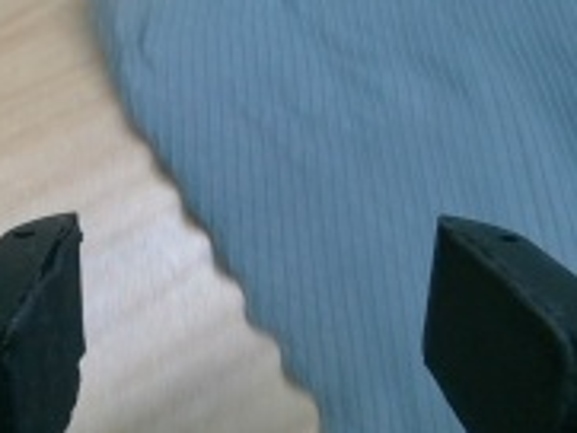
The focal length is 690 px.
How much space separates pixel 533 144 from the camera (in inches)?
7.00

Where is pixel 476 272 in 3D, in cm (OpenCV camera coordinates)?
(2.3, 0.7, 9.1)

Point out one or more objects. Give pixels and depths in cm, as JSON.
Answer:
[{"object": "cloth", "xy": [549, 52], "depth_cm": 19.6}]

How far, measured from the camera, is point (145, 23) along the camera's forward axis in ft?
0.571

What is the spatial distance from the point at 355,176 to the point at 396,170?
0.010 m

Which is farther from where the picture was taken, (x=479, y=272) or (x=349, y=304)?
(x=349, y=304)

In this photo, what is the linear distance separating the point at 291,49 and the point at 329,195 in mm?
44

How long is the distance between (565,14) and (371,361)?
122mm

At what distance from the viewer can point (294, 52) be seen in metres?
0.179

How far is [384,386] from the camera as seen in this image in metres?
0.138

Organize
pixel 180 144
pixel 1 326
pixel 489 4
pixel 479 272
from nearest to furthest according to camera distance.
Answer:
pixel 1 326
pixel 479 272
pixel 180 144
pixel 489 4

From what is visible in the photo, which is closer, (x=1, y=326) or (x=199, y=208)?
(x=1, y=326)

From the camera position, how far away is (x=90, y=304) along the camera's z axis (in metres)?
0.134

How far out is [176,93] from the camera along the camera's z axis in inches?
6.48

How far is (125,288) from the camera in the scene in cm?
13.7

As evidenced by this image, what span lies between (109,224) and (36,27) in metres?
0.060

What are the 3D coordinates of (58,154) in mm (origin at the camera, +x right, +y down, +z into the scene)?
(-51, -14, 150)

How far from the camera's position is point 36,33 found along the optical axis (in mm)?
166
